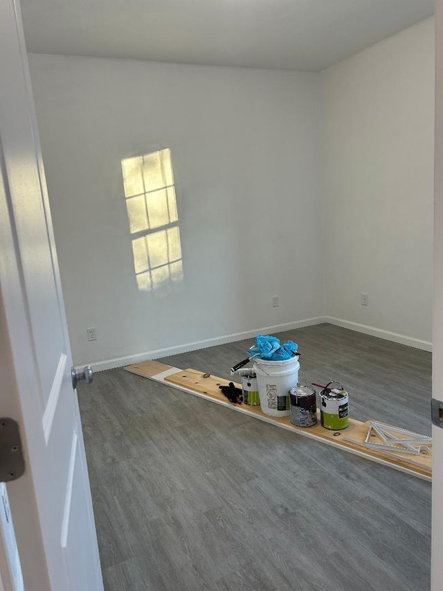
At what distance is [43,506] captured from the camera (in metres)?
0.64

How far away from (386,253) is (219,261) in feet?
5.57

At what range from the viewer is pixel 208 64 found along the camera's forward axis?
4266 mm

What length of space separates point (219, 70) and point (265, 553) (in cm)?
418

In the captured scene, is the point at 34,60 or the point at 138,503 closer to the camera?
the point at 138,503

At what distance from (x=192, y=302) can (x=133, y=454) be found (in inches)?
84.5

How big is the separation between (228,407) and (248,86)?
10.8 ft

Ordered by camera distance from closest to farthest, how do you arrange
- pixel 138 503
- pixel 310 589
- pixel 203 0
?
1. pixel 310 589
2. pixel 138 503
3. pixel 203 0

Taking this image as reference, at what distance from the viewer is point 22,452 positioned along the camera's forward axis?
58 centimetres

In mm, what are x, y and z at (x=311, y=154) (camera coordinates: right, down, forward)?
(1033, -1614, 4988)

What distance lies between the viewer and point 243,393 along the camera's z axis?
10.3 ft

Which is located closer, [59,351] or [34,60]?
[59,351]

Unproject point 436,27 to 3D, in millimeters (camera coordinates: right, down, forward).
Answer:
(419, -523, 852)

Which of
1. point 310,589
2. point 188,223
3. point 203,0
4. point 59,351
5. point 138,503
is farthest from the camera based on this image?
point 188,223

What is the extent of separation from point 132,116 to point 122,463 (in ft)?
9.99

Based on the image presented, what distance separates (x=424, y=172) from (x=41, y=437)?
13.2ft

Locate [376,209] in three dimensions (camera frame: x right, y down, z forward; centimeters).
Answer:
(157, -87, 443)

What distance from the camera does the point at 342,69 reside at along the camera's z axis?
4.56m

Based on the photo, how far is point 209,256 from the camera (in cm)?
457

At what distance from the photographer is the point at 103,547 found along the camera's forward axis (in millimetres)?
1879

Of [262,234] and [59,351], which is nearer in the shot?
[59,351]

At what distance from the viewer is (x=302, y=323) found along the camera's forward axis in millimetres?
5195

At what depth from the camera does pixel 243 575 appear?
65.8 inches
